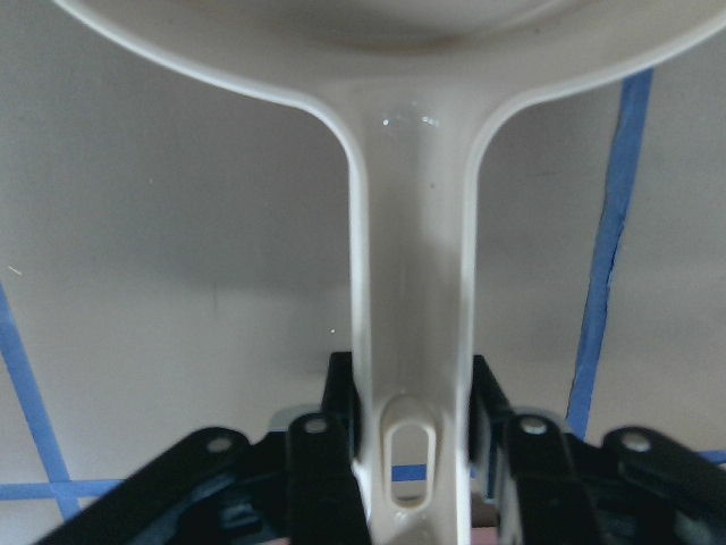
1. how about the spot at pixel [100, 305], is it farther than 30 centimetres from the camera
no
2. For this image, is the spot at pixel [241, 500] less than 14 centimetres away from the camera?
yes
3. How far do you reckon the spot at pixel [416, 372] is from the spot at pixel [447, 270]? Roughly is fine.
3 centimetres
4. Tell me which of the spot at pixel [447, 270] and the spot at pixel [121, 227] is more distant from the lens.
the spot at pixel [121, 227]
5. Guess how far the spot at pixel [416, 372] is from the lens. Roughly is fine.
15 centimetres
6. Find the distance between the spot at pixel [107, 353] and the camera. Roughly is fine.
20 centimetres
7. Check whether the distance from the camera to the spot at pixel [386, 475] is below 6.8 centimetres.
no
